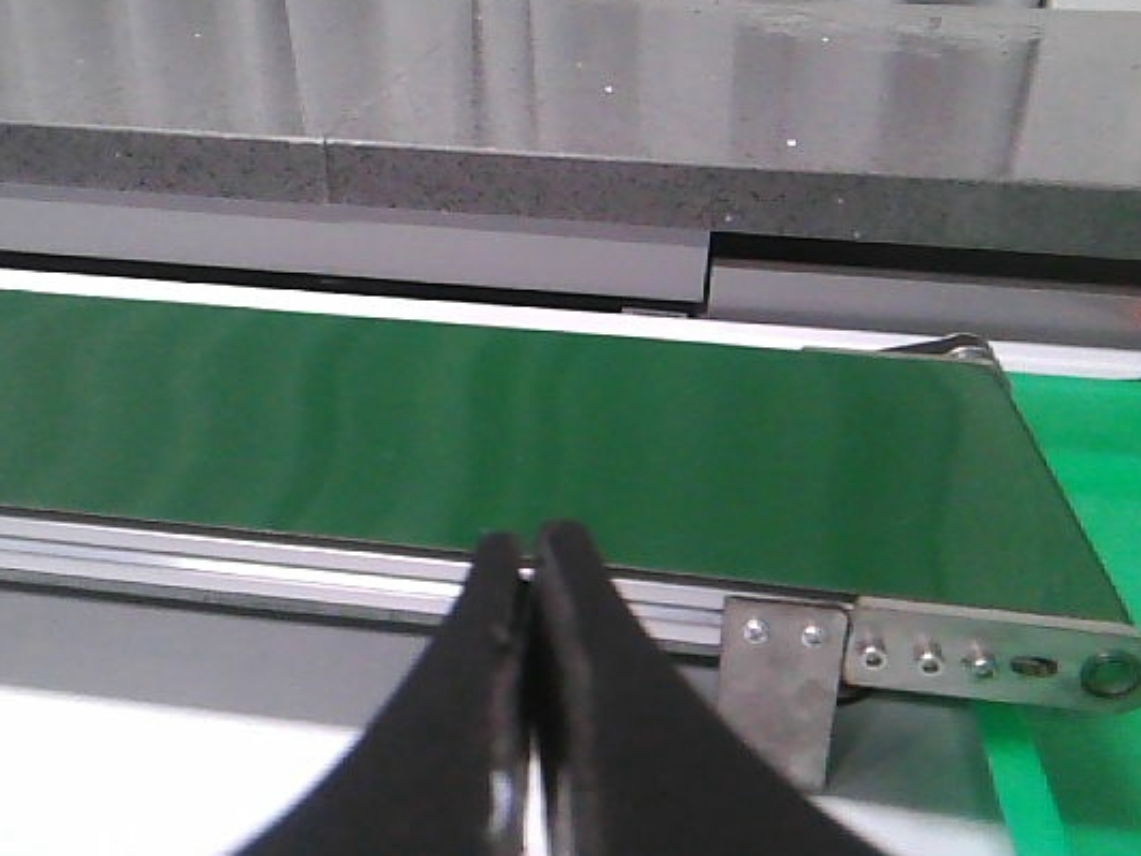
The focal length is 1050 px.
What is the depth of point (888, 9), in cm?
104.2
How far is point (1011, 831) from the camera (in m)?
0.281
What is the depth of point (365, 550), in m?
0.310
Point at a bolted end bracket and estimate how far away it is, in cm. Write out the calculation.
Location: (779, 646)
Edges: (719, 688), (836, 699)
Size in pixels = √((836 - 719)² + (699 - 688)²) = 118 px
Real size ≈ 3.3 cm
Distance from the camera = focal length · real size / size in pixels = 1050 · 3.3 / 118 = 29.4 cm
